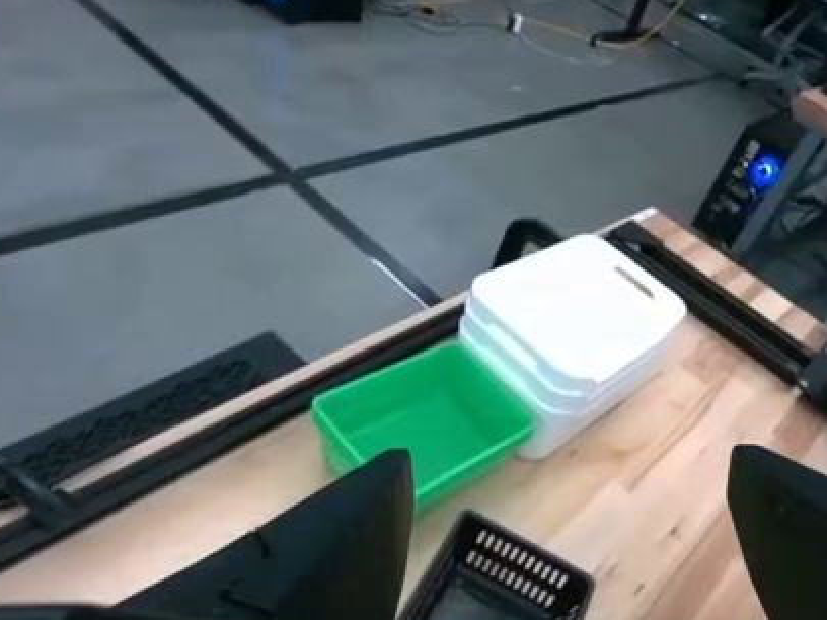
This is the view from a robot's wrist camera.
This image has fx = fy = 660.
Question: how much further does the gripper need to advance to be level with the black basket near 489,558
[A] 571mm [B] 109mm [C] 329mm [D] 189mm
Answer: C

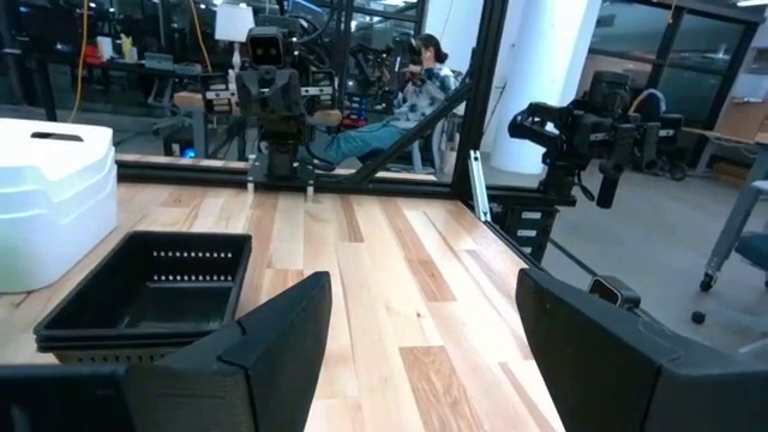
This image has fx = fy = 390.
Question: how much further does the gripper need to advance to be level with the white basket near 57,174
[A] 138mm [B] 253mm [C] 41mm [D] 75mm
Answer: B

